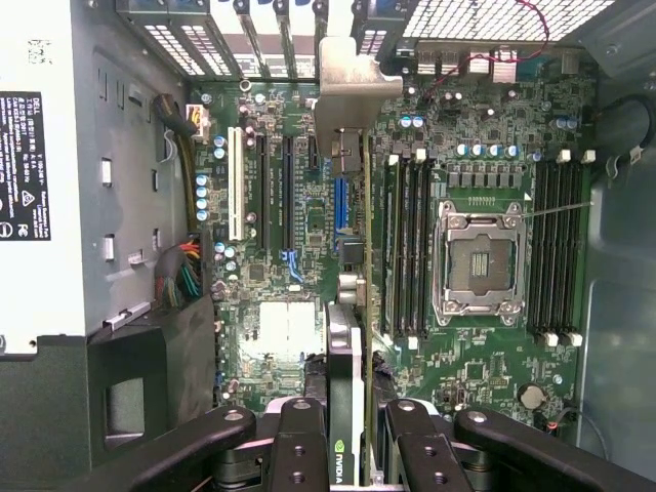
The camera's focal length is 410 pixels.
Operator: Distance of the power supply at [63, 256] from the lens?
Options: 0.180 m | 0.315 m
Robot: 0.180 m
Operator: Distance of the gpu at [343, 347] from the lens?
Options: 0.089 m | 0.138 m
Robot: 0.138 m
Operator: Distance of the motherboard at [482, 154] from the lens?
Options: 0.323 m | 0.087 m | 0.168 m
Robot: 0.323 m
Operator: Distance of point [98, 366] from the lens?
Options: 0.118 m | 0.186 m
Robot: 0.186 m
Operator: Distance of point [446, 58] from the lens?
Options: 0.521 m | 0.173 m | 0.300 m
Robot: 0.300 m
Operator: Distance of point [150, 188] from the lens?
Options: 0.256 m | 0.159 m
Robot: 0.256 m
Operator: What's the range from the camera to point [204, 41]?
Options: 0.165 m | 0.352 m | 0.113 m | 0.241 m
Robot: 0.241 m
